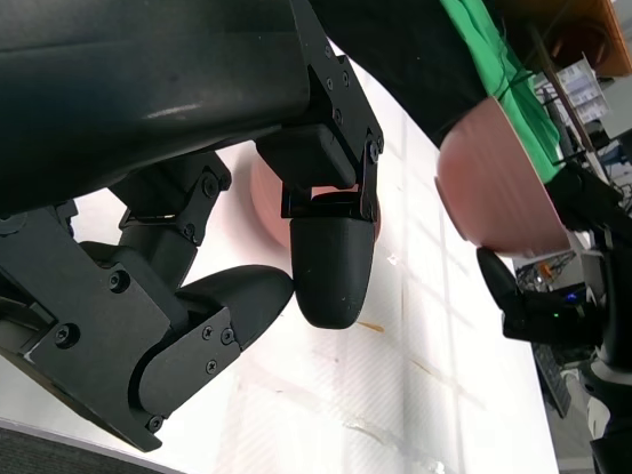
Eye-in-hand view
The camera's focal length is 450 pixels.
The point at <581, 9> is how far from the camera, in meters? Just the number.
0.926

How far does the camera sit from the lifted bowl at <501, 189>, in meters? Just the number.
0.282

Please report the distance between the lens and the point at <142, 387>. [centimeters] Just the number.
9.2

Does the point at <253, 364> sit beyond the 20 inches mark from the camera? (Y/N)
N

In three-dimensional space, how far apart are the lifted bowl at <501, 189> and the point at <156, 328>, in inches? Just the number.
9.7

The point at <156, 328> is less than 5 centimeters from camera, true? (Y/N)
N

